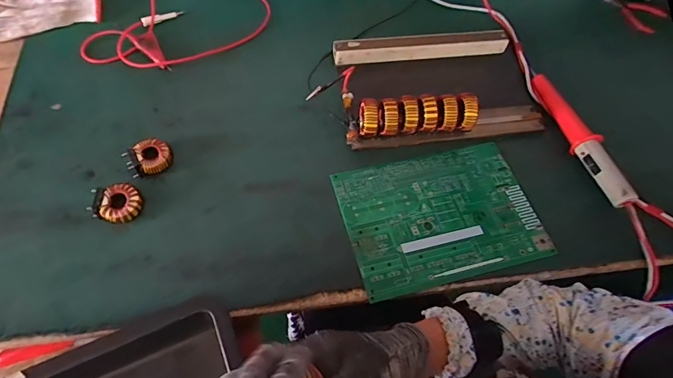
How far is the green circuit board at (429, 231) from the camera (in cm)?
51.7
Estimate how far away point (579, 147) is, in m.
0.557
